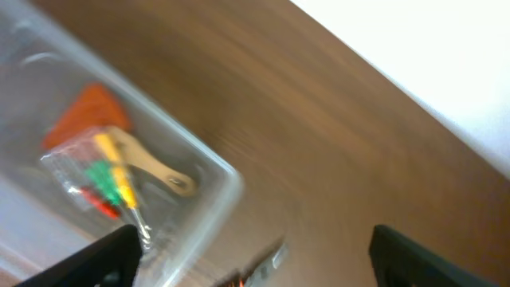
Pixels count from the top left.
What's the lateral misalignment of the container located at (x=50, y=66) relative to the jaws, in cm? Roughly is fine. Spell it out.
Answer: left: twenty-six centimetres
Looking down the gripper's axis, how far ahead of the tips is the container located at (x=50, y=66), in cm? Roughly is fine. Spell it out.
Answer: twenty-six centimetres
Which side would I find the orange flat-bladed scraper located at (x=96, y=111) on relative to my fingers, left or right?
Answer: left
